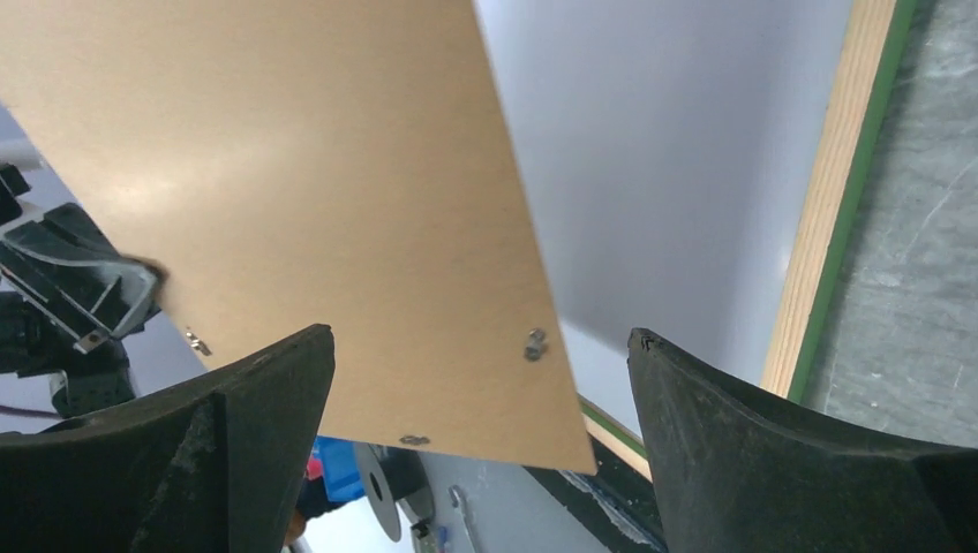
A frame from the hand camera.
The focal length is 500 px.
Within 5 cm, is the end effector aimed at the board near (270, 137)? No
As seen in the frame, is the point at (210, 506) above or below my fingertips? Below
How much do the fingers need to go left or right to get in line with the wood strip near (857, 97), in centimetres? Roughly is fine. 16 cm right
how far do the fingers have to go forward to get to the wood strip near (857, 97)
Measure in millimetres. 109 mm
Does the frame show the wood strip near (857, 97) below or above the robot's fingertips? Above
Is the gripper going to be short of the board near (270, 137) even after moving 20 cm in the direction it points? No
